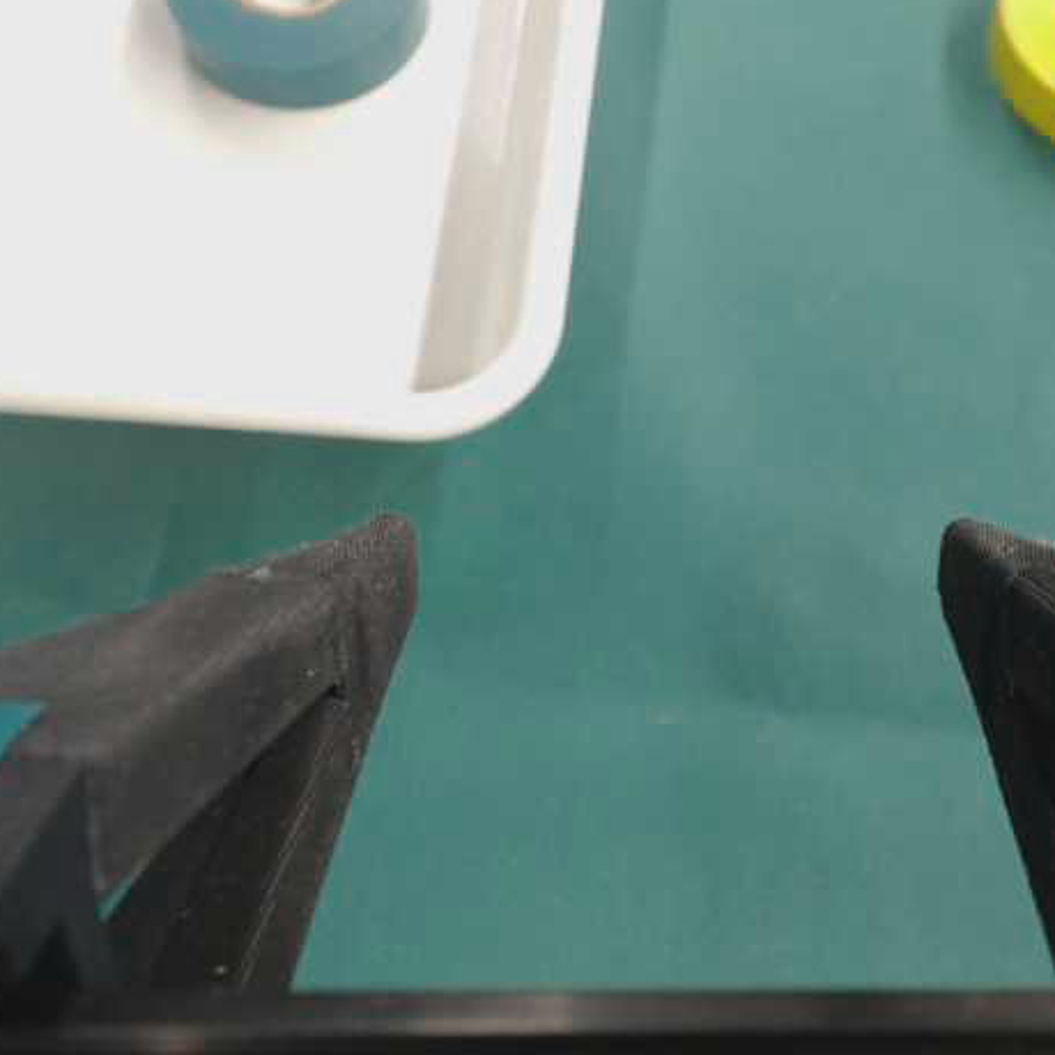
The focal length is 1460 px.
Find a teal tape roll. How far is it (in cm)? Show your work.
Location: (293, 31)
Edge pixels: (182, 29), (424, 29)
Size in the image = 424 − 182 = 242 px
True size ≈ 6.4 cm
Depth = focal length × true size ÷ size in the image = 1460 × 6.4 ÷ 242 = 38.6 cm
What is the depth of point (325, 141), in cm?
39.6
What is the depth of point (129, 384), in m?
0.32
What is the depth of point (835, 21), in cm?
41.4
